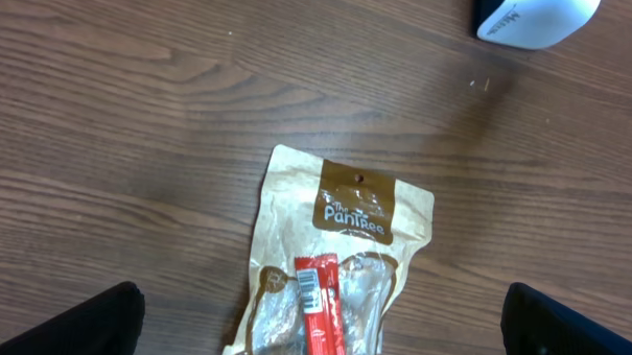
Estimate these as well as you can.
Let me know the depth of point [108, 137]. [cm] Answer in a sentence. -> In camera coordinates, point [108, 137] has a depth of 26.0 centimetres.
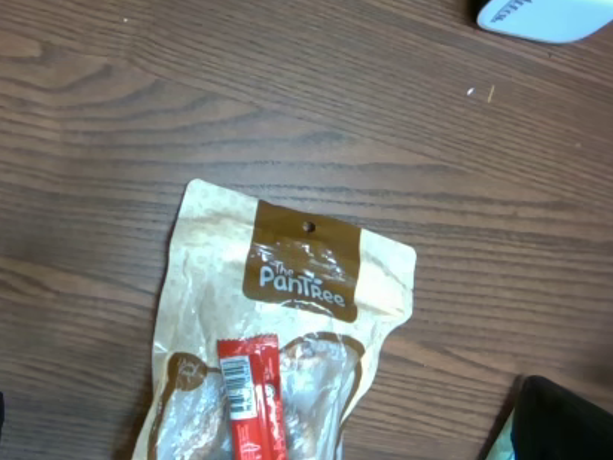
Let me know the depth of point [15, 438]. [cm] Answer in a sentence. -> In camera coordinates, point [15, 438] has a depth of 24.5 centimetres.
